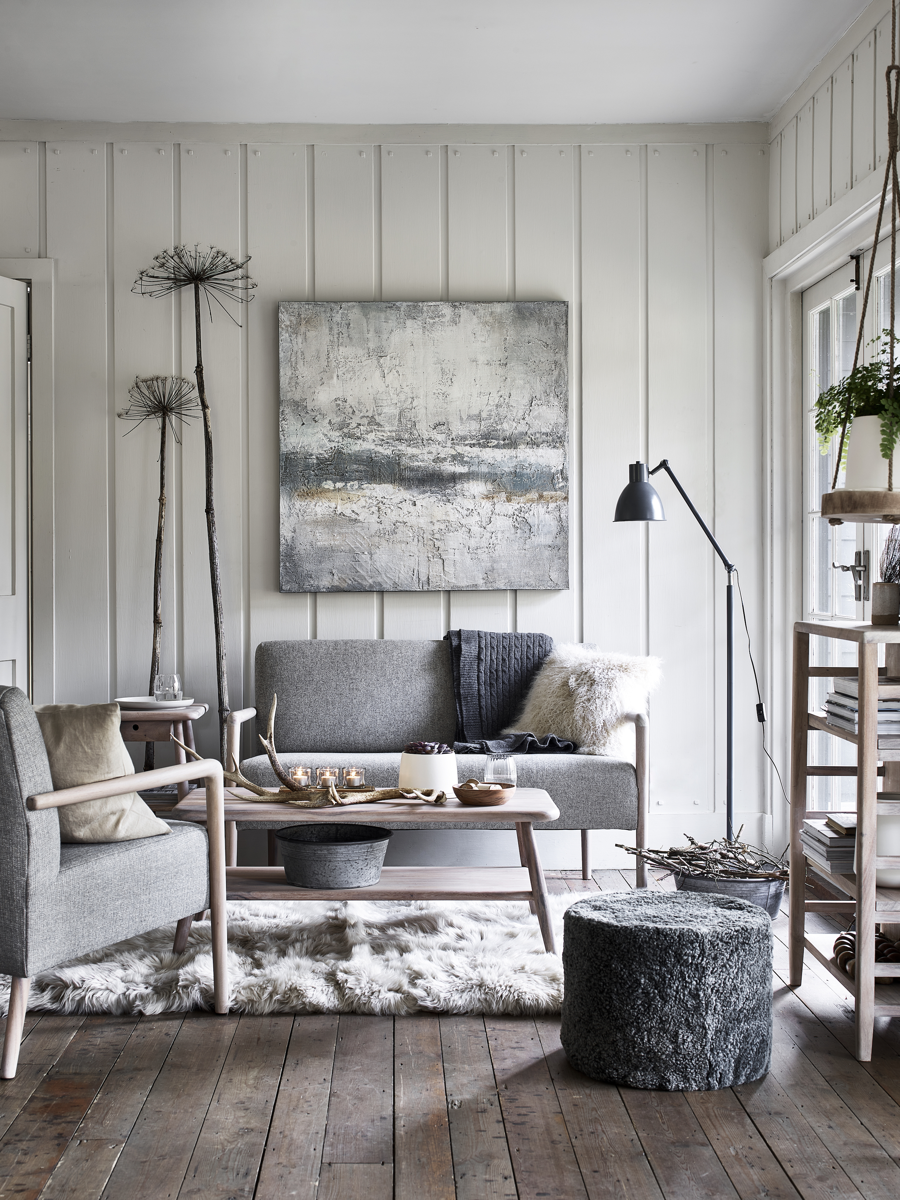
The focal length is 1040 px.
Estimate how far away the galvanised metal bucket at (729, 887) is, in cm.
330.9
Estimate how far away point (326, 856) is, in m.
2.828
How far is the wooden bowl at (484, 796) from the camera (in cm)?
283.8
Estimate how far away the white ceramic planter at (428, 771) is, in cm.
297.3
